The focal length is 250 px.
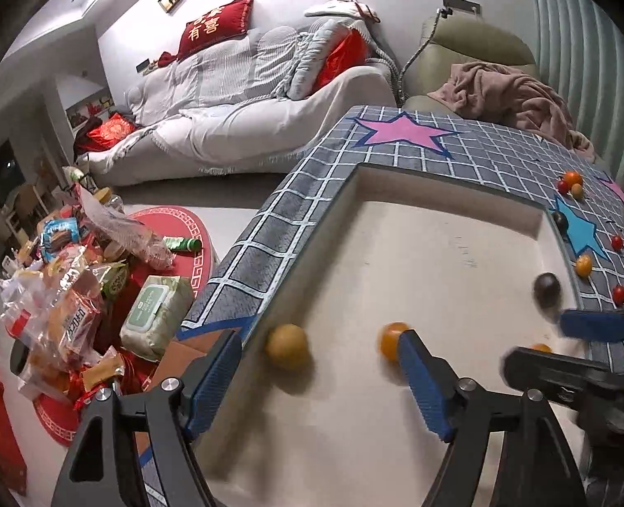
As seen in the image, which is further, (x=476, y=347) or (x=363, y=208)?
(x=363, y=208)

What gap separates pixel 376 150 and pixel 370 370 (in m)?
0.312

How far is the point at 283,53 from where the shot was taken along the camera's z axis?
119.5 centimetres

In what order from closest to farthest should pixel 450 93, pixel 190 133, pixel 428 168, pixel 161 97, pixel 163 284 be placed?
pixel 428 168
pixel 163 284
pixel 450 93
pixel 190 133
pixel 161 97

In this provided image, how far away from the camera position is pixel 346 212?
23.6 centimetres

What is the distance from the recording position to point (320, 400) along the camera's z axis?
12.5 cm

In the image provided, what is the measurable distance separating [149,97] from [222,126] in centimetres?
149.0

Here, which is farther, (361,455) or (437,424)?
(361,455)

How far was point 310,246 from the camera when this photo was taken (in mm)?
185

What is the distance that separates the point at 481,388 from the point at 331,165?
306 millimetres

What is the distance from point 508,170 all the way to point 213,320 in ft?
1.397

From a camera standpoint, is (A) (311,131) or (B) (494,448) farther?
(A) (311,131)

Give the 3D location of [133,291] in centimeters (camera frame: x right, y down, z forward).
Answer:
(-35.5, 7.1, 41.1)

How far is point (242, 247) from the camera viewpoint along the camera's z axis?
21.6 cm

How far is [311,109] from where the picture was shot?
87.3 cm

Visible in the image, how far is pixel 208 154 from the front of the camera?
1168 millimetres

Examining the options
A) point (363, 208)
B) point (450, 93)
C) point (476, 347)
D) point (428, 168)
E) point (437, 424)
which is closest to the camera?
point (437, 424)

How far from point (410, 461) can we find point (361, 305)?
10.6cm

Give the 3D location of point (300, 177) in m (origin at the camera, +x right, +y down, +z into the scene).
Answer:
(-0.014, -0.089, 0.292)

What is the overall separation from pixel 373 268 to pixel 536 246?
176 millimetres

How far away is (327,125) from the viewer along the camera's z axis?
872mm

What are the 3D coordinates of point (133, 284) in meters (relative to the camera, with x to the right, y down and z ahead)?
(-0.360, 0.059, 0.419)

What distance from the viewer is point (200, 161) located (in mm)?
1217
